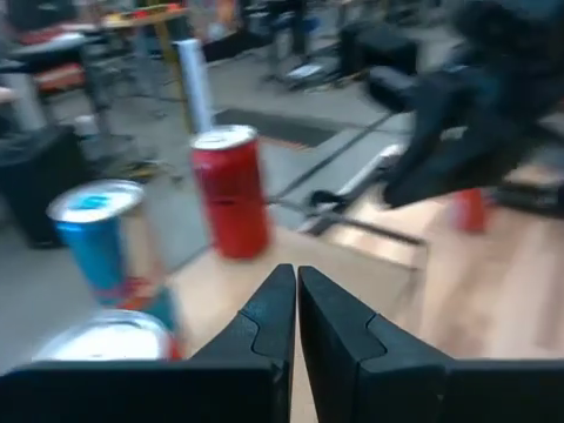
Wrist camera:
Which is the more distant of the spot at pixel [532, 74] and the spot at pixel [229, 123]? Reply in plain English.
Of the spot at pixel [532, 74] and the spot at pixel [229, 123], the one with the larger depth is the spot at pixel [229, 123].
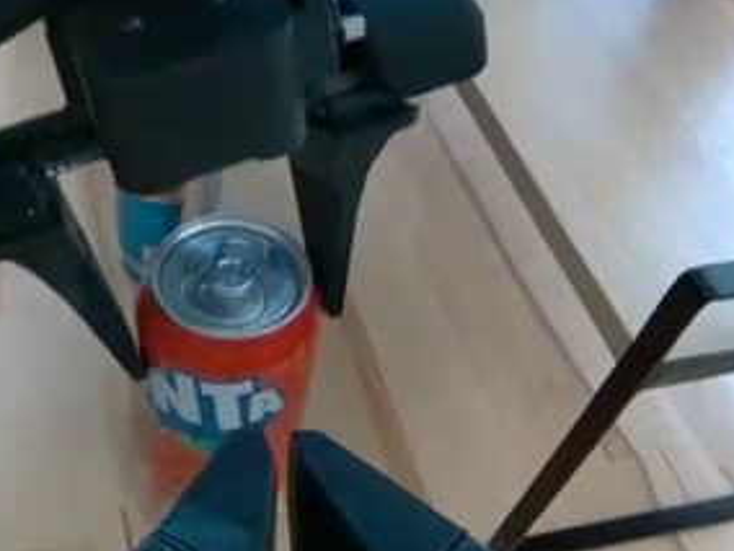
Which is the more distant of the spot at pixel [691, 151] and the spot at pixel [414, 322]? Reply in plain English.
Of the spot at pixel [691, 151] and the spot at pixel [414, 322], the one with the larger depth is the spot at pixel [414, 322].
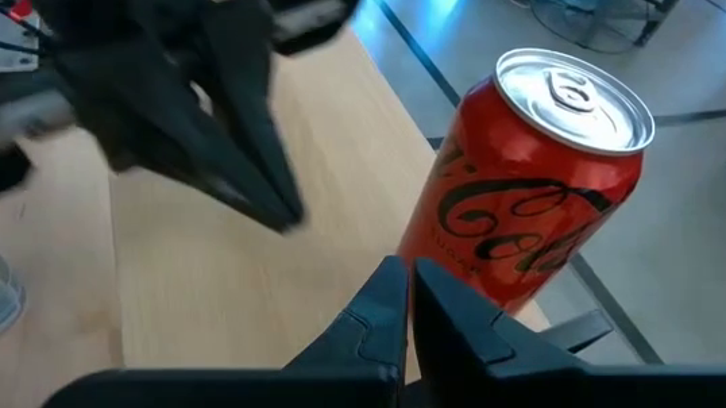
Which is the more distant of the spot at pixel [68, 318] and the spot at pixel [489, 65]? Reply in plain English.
Of the spot at pixel [68, 318] and the spot at pixel [489, 65], the one with the larger depth is the spot at pixel [489, 65].
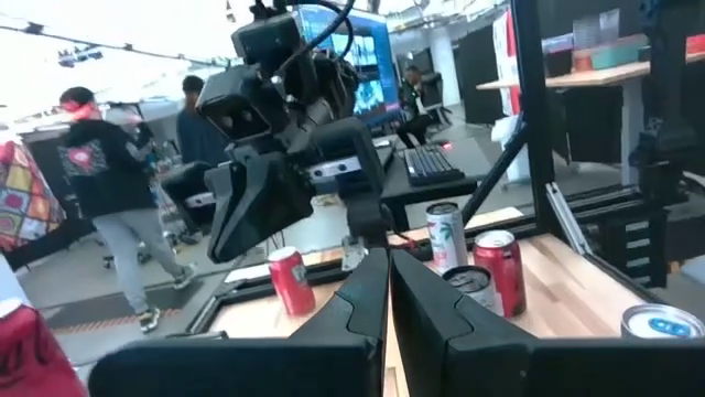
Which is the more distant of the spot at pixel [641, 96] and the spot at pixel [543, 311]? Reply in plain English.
Of the spot at pixel [641, 96] and the spot at pixel [543, 311], the one with the larger depth is the spot at pixel [641, 96].
